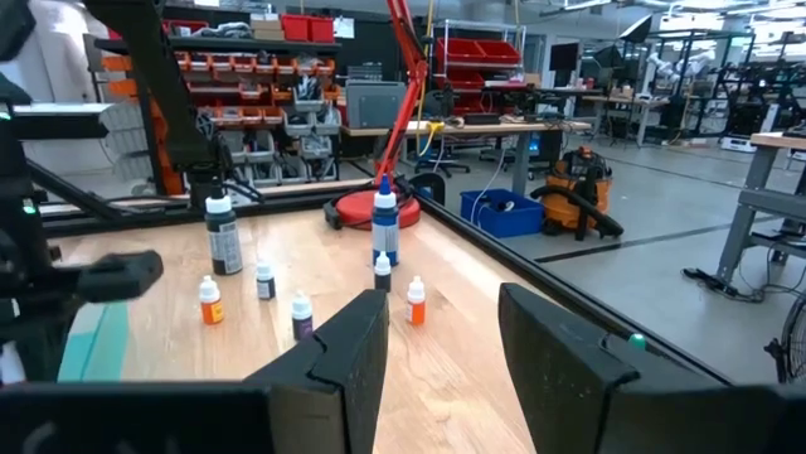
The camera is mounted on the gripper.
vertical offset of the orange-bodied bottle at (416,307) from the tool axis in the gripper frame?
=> down: 0.162 meters
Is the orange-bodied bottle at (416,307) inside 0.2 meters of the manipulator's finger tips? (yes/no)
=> no
